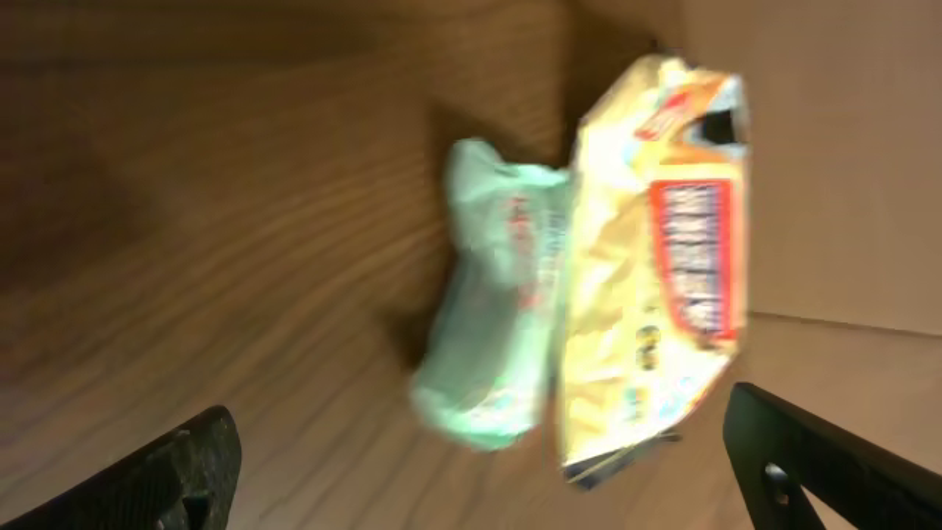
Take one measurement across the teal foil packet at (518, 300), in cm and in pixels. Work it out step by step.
Physical size ≈ 4.4 cm
Edge pixels: (449, 289), (557, 307)
Apparent size = √((557 - 449)² + (307 - 289)²) = 109 px
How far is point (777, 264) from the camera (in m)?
0.343
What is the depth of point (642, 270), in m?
0.213
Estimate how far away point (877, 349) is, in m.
0.322
